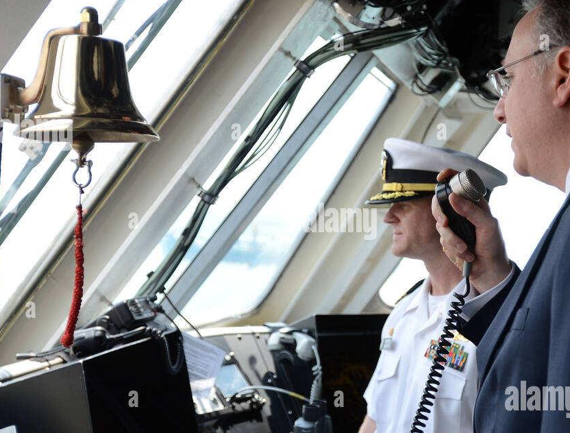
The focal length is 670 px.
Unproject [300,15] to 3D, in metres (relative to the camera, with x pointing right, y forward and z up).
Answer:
(0.06, 2.55, 0.74)

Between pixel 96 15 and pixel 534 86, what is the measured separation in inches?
32.7

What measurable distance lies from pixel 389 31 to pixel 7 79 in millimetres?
1883

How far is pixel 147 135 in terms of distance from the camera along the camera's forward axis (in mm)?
1339

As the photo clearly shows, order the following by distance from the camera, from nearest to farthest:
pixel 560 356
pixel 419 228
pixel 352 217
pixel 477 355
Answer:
pixel 560 356, pixel 477 355, pixel 419 228, pixel 352 217

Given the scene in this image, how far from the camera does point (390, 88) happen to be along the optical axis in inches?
170

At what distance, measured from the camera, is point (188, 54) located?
264cm

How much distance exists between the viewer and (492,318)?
147 cm

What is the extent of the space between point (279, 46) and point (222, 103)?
0.30 meters

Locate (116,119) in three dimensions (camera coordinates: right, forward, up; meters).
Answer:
(-0.30, 1.27, 0.18)

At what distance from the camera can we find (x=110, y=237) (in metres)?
2.68

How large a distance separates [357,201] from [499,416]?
3499mm

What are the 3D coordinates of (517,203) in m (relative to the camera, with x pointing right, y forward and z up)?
(1.86, 5.29, 0.10)

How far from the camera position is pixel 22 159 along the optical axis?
2422 millimetres

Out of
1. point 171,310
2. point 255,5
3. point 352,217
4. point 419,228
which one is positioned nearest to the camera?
point 419,228

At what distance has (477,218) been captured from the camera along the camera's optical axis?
5.12 feet

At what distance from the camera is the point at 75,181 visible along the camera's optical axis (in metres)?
1.40

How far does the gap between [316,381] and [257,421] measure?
295mm

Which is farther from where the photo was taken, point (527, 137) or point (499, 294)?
point (499, 294)

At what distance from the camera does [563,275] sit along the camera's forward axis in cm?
90

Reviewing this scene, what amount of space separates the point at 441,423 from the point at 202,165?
1.44 metres

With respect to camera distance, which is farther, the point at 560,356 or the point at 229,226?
the point at 229,226

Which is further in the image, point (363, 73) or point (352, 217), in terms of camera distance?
point (352, 217)
